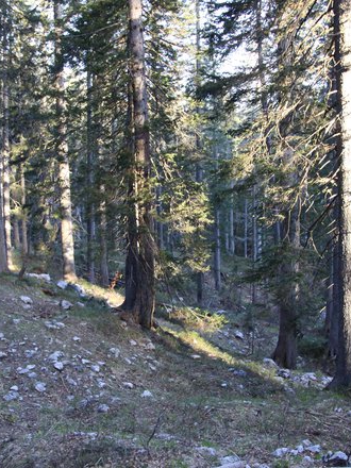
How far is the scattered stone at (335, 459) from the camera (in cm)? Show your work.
Endpoints: (322, 458), (349, 458)
True size ≈ 28.8 cm
Apparent size = 349 - 322 = 27 px
Focal length ≈ 430 px
Depth = focal length · true size / apparent size = 430 · 28.8 / 27 = 458.7 cm
